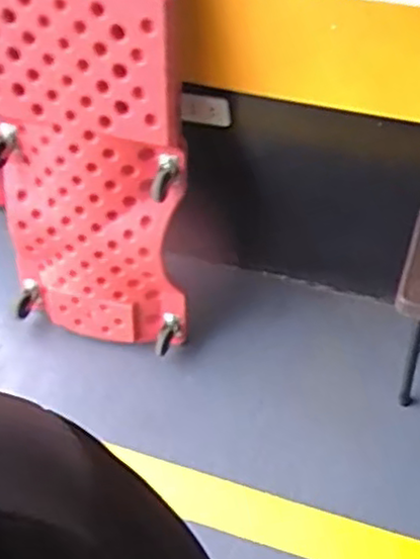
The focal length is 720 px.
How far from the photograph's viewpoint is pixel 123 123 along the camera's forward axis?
161.4cm

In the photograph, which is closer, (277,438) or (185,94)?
(185,94)

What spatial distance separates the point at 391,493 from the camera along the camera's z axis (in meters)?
1.779

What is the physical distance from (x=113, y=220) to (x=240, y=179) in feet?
1.175

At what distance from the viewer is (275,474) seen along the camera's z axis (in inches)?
76.55

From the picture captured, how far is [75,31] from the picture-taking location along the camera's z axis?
4.975 ft

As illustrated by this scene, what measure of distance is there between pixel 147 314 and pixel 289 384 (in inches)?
16.80

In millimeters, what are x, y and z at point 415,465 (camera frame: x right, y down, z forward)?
(513, 465, 1758)

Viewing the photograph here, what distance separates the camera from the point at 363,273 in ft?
6.530

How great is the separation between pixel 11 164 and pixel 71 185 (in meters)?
0.208

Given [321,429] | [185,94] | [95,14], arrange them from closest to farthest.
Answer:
[95,14] < [185,94] < [321,429]

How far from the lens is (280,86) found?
1573 millimetres

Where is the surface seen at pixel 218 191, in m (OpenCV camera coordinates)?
(0.022, -0.237, 1.929)

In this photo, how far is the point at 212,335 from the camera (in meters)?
2.024

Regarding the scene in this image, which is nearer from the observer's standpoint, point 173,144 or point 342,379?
point 173,144

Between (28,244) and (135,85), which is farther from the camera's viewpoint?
(28,244)

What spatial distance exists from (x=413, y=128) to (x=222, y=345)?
81.1 cm

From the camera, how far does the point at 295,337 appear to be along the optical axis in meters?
1.917

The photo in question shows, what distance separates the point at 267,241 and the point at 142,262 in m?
0.403

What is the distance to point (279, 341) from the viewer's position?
6.358 feet

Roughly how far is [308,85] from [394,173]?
33.6 centimetres

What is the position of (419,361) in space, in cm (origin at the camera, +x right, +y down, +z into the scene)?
(51.6, 20.2, 173.6)

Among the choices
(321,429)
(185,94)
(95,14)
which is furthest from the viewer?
(321,429)
